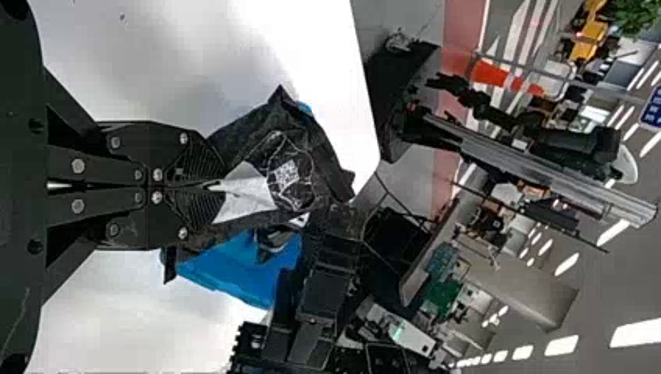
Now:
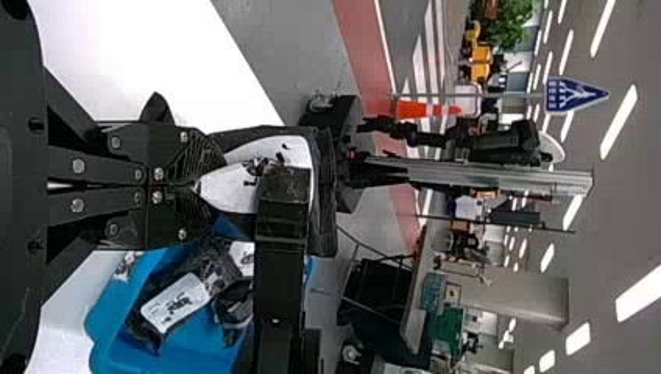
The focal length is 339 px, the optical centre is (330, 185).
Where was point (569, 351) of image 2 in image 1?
[548, 353]
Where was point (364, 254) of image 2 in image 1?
[389, 204]
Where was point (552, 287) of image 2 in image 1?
[559, 293]
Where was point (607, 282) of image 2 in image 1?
[616, 308]
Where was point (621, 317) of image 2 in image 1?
[615, 343]
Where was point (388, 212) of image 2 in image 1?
[427, 171]
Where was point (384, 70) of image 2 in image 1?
[477, 22]
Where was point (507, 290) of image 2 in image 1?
[513, 280]
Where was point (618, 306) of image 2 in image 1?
[616, 333]
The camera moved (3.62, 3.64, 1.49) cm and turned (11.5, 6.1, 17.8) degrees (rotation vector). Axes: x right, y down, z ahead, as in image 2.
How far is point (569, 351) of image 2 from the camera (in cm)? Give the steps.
Match in image 1: (548, 353)
Lens distortion: small
Corrected for the turn = (548, 353) rotated by (-11.5, -6.1, -17.8) degrees = (571, 355)
Shift in y = 355 - 351 = 4 px, too small to triangulate
Estimated depth ≈ 529.8 cm
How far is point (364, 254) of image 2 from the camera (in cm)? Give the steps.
Match in image 1: (389, 204)
Lens distortion: small
Corrected for the turn = (389, 204) rotated by (-11.5, -6.1, -17.8) degrees = (368, 258)
Shift in x = 368 - 364 = 4 px, too small to triangulate
Estimated depth ≈ 338.4 cm
